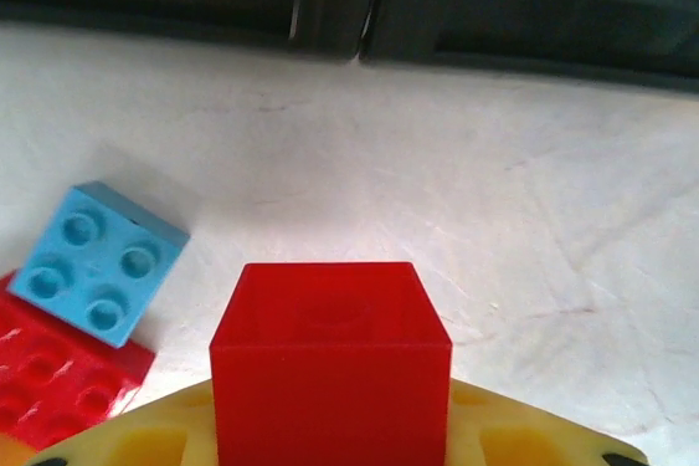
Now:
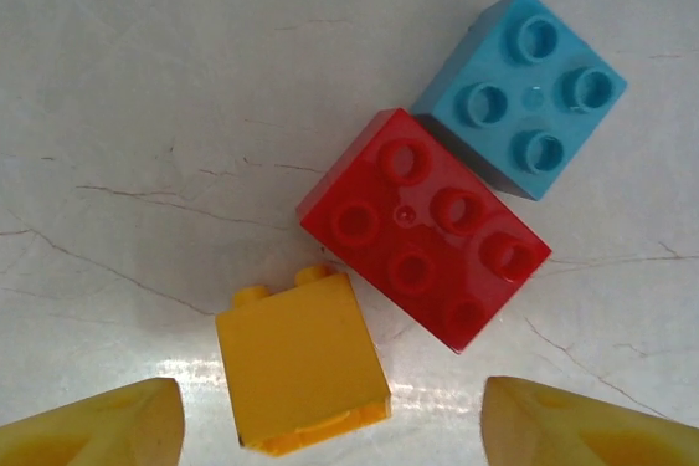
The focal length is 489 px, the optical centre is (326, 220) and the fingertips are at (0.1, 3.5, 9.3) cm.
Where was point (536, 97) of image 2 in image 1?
[98, 269]
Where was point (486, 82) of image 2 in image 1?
[53, 262]
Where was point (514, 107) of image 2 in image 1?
[81, 278]
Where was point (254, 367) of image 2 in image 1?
out of view
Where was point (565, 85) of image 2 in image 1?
[120, 258]
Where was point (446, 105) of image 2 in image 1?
[22, 282]
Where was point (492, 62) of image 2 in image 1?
[56, 247]
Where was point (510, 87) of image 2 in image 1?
[75, 264]
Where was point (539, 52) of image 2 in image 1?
[95, 236]
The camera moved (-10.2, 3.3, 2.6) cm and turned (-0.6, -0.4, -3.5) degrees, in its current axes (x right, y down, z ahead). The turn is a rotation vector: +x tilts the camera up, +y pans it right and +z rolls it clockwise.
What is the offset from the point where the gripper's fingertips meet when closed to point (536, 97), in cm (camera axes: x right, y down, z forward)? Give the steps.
Same point in image 1: (98, 269)
Lens distortion: small
Without the rotation = (98, 269) rotated by (0.6, 0.4, 3.5) degrees = (100, 250)
Parallax in x = 100 - 536 = -436 px
Pixels from centre = 100 - 326 = -226 px
Depth = (focal length · move right - pixels from centre · move ahead) / parallax = (489 · (-10.2) - (-226) · 2.6) / (-436) = (-4987.8 - (-587.6)) / (-436) = -4400.2 / (-436) = 10.1 cm
Right of the camera = (x - centre x) · depth / focal length = (536 - 326) · 10.1 / 489 = 4.3 cm
Down from the camera = (y - centre y) · depth / focal length = (97 - 220) · 10.1 / 489 = -2.5 cm
Offset = (right, down, depth) - fingertips = (4.3, -2.5, 10.1) - (0.1, 3.5, 9.3) = (4.2, -6.0, 0.8) cm
Is that point where the fingertips would close? no
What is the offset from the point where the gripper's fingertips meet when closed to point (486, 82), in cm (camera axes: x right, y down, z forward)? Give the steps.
Same point in image 1: (53, 262)
Lens distortion: small
Without the rotation = (53, 262) rotated by (0.6, 0.4, 3.5) degrees = (56, 240)
Parallax in x = 56 - 486 = -430 px
Pixels from centre = 56 - 326 = -270 px
Depth = (focal length · move right - pixels from centre · move ahead) / parallax = (489 · (-10.2) - (-270) · 2.6) / (-430) = (-4987.8 - (-702)) / (-430) = -4285.8 / (-430) = 10.0 cm
Right of the camera = (x - centre x) · depth / focal length = (486 - 326) · 10.0 / 489 = 3.3 cm
Down from the camera = (y - centre y) · depth / focal length = (82 - 220) · 10.0 / 489 = -2.8 cm
Offset = (right, down, depth) - fingertips = (3.3, -2.8, 10.0) - (0.1, 3.5, 9.3) = (3.2, -6.3, 0.7) cm
Is that point where the fingertips would close? no
